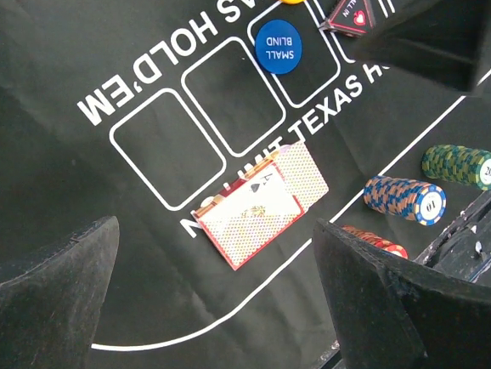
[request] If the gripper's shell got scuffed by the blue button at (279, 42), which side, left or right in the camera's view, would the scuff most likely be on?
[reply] right
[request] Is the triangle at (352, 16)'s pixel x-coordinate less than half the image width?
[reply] no
